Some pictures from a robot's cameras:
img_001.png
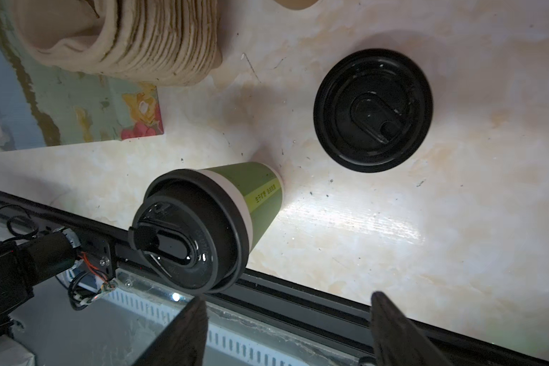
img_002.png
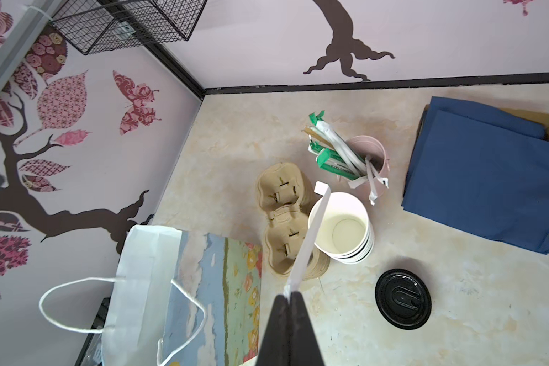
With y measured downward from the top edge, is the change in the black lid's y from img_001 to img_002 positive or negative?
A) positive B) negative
A) positive
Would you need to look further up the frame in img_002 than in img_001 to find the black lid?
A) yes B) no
B) no
